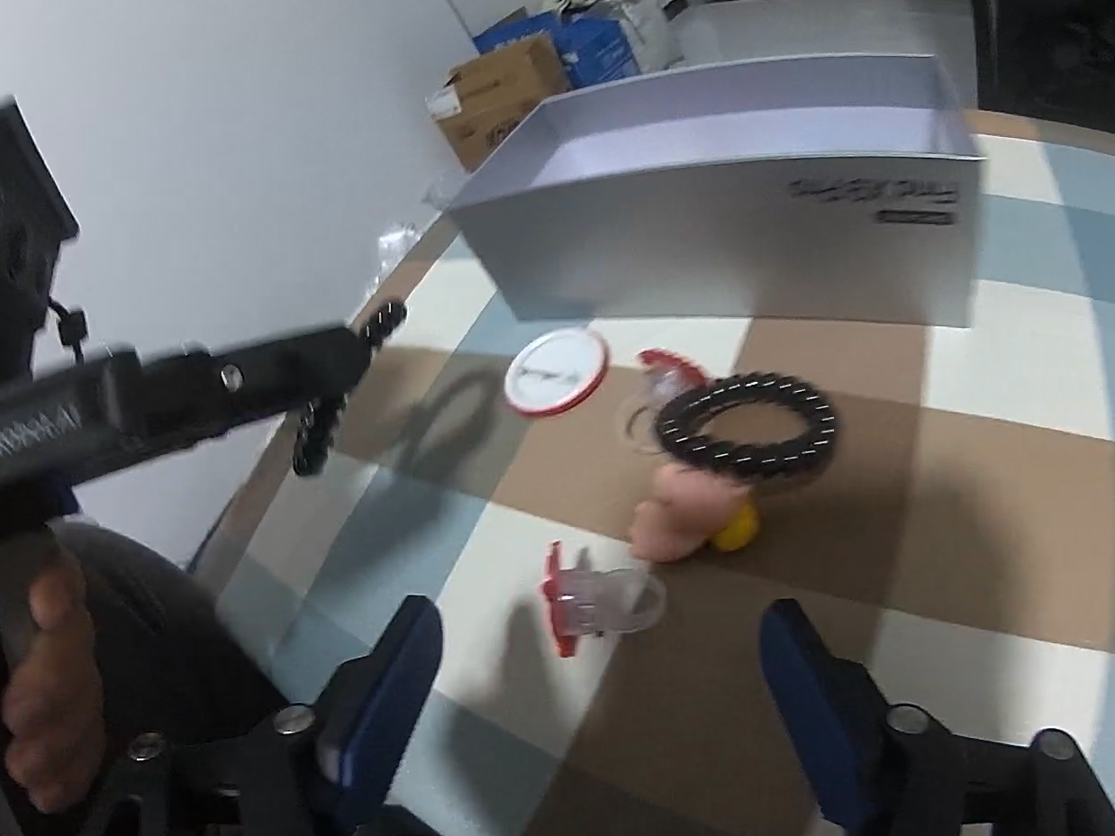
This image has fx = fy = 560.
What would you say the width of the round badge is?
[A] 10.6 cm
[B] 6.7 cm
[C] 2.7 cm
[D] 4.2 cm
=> [D] 4.2 cm
